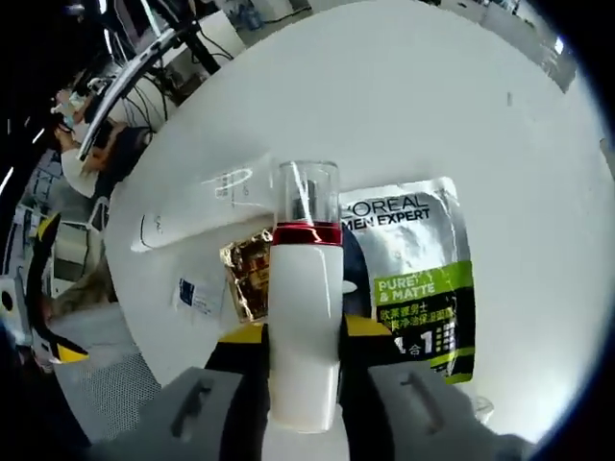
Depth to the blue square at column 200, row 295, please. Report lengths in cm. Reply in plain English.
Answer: 15.5 cm, roughly.
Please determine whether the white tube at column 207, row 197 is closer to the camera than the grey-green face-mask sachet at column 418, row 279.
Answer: no
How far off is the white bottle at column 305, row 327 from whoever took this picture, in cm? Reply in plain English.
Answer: The white bottle at column 305, row 327 sits about 8.7 cm away.
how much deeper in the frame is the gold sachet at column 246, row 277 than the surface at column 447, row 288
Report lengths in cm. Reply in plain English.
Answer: Approximately 4.0 cm.
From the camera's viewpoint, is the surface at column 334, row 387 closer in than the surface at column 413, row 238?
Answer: yes
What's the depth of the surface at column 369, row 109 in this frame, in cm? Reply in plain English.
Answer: 15.9 cm from the camera.
